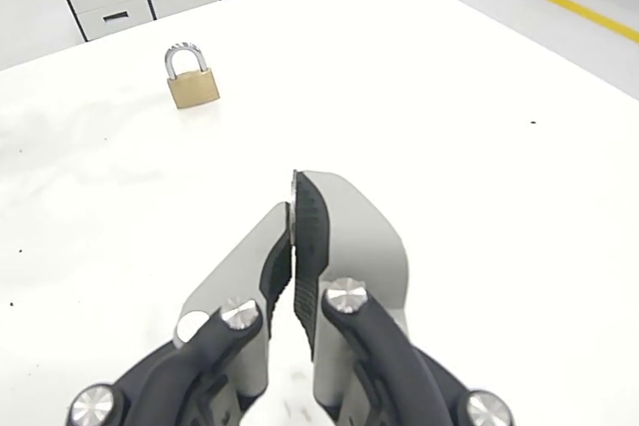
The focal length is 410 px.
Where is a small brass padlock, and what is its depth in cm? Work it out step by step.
Location: (190, 89)
Edge pixels: (167, 81), (208, 67)
Size in the image = √((208 − 167)² + (81 − 67)²) = 43 px
Actual size ≈ 4.2 cm
Depth = focal length × actual size / size in the image = 410 × 4.2 / 43 = 40.0 cm
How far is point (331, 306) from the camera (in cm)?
8.7
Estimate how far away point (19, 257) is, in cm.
30.8
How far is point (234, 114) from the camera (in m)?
0.39
